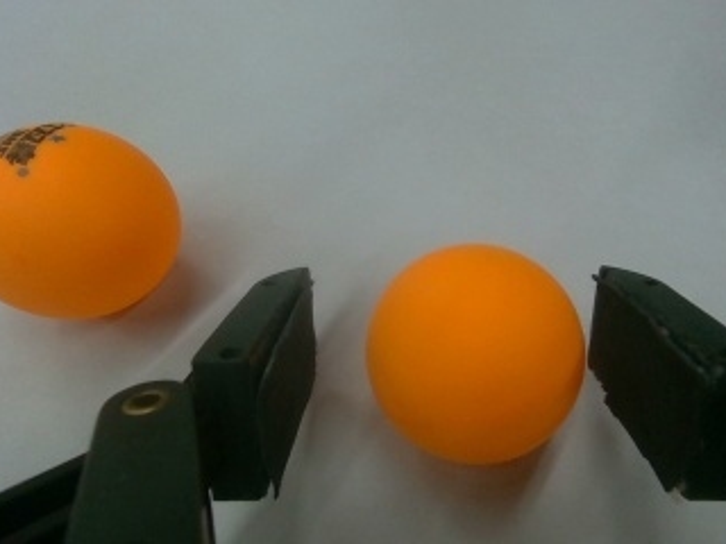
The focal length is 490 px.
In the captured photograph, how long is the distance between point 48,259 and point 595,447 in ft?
0.373

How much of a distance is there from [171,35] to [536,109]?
13.3 cm

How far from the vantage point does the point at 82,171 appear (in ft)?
0.306

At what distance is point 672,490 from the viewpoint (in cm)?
6.8

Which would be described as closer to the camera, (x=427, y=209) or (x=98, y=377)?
(x=98, y=377)

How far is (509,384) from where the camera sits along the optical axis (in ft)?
0.243

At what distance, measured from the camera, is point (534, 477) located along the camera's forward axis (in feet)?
0.323

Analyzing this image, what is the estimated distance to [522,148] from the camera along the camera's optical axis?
15.2cm

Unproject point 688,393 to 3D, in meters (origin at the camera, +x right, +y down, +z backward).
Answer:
(0.044, 0.017, -0.063)

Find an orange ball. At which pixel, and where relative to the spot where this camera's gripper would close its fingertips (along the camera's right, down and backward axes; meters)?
[475,352], offset (-0.002, 0.005, 0.038)

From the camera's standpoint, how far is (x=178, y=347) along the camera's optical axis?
0.378ft

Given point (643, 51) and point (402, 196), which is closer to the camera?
point (402, 196)

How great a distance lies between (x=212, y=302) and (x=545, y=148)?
0.109 meters

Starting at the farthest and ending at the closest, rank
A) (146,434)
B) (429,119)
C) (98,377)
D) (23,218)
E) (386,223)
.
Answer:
(429,119) > (386,223) > (98,377) > (23,218) > (146,434)

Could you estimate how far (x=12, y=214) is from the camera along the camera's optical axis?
0.090 meters

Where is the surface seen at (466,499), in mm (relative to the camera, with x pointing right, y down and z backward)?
(21, 45, -96)

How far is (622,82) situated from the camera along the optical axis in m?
0.171

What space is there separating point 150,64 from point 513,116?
0.124 metres
